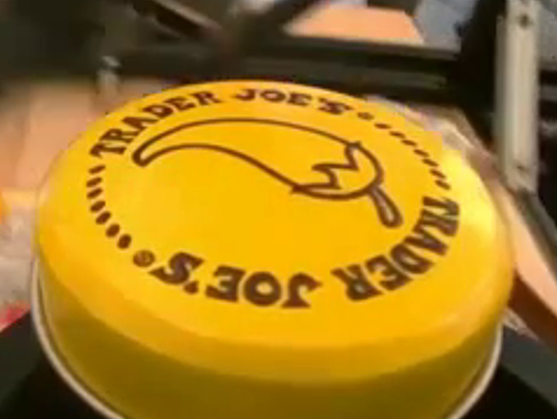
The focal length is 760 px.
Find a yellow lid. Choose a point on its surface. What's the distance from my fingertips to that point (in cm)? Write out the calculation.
Where the fingertips would meet: pixel (255, 336), depth ≈ 11.0 cm
Yellow lid: pixel (270, 239), depth ≈ 6.9 cm
Forward = object depth − fingertip depth = 6.9 − 11.0 = -4.1 cm
Right of the fingertips ≈ -0.2 cm
Down from the fingertips ≈ -1.6 cm
Total distance = √(forward² + right² + down²) = √((-4.1)² + (-0.2)² + (-1.6)²) = 4.4 cm
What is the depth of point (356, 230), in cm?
7.1
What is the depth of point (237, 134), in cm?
8.3
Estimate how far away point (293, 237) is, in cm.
7.0
